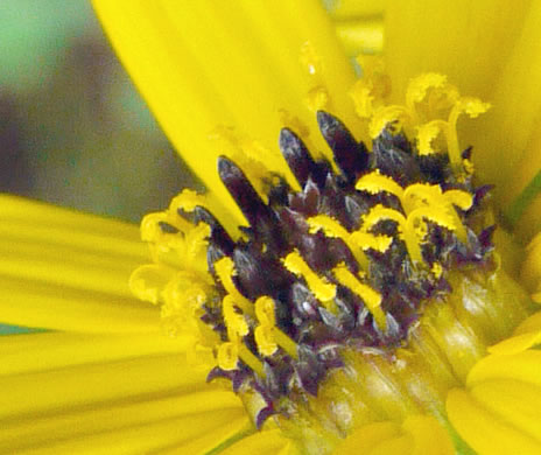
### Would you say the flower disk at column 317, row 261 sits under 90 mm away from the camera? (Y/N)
Y

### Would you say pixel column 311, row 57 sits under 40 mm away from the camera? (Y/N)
N

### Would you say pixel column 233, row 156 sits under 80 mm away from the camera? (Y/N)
Y

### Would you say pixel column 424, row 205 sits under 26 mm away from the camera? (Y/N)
N

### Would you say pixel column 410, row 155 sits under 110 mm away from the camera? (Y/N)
Y

